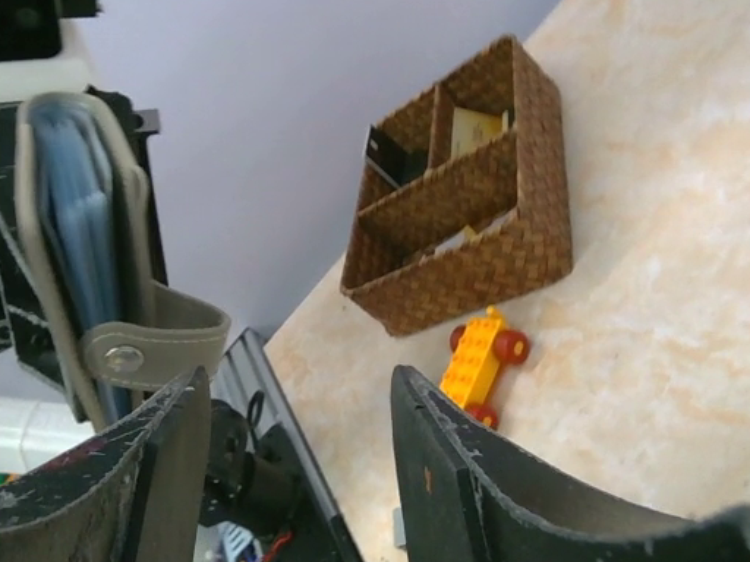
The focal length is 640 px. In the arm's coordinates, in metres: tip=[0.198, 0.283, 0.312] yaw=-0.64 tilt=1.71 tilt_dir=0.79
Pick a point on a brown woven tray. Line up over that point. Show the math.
Brown woven tray: pixel (415, 284)
Going straight down, the gripper lands: below the picture
Gap right in the picture ≈ -0.089 m
Gap up in the picture ≈ 0.325 m
Picture right, in the arm's axes = (cos(yaw), sin(yaw)) = (cos(-0.64), sin(-0.64)) = (0.802, -0.597)
Picture up, in the arm's axes = (-sin(yaw), cos(yaw)) = (0.597, 0.802)
Move = gap right × picture right + gap up × picture up = -0.089 × (0.802, -0.597) + 0.325 × (0.597, 0.802) = (0.123, 0.314) m
Goal = tip + move = (0.198, 0.283) + (0.123, 0.314) = (0.321, 0.597) m
Length of the move = √(0.123² + 0.314²) = 0.337 m
Already lined up (within 0.02 m)? 0.337 ≥ 0.02, so no
